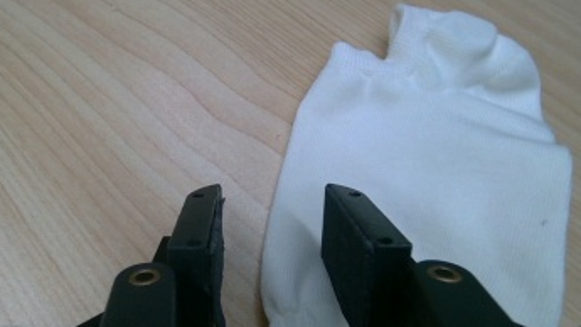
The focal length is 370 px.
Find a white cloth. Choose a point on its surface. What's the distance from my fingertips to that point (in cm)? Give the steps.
Where the fingertips would meet: at (272, 209), depth ≈ 11.2 cm
White cloth: at (421, 128), depth ≈ 11.9 cm
Forward = object depth − fingertip depth = 11.9 − 11.2 = 0.7 cm
Right of the fingertips ≈ 5.0 cm
Down from the fingertips ≈ -2.6 cm
Distance = √(forward² + right² + down²) = √(0.7² + 5.0² + (-2.6)²) = 5.7 cm
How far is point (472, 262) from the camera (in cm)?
9.8
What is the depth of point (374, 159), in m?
0.112
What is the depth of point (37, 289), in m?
0.101
